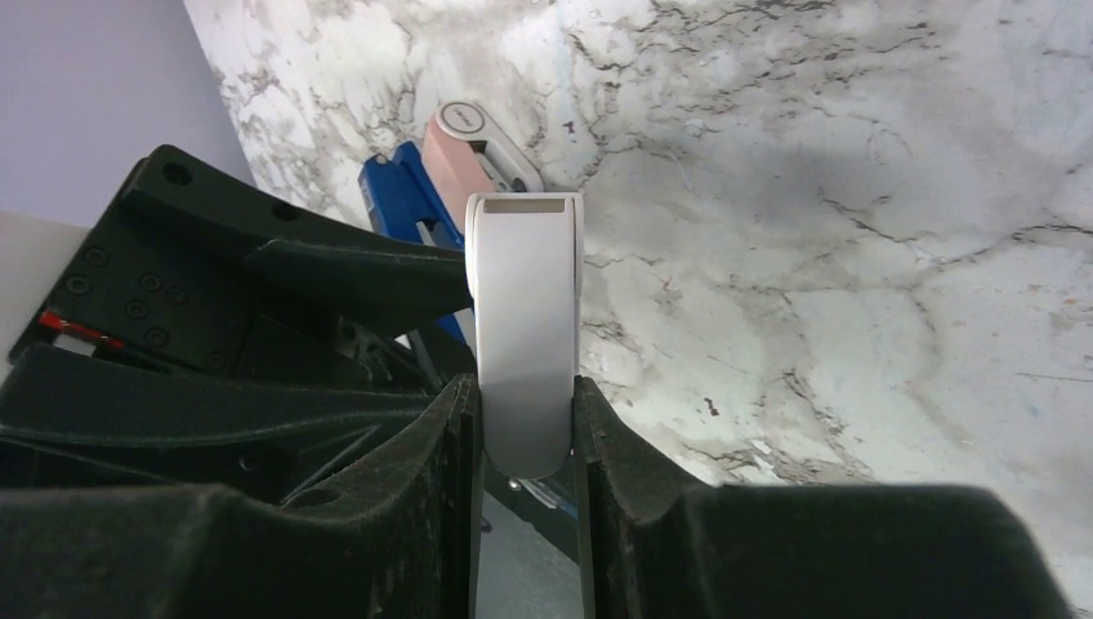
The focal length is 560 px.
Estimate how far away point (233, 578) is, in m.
0.036
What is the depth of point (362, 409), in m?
0.154
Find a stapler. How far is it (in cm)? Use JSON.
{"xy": [398, 200], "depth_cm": 32.6}
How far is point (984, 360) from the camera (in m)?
0.159
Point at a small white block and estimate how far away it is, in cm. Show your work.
Pixel: (522, 310)
Edges: (522, 194), (522, 479)
Apparent size = 479 - 194 = 285 px
Real size ~ 7.0 cm
Depth = focal length * real size / apparent size = 560 * 7.0 / 285 = 13.8 cm
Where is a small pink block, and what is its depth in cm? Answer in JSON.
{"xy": [471, 142], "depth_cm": 26.5}
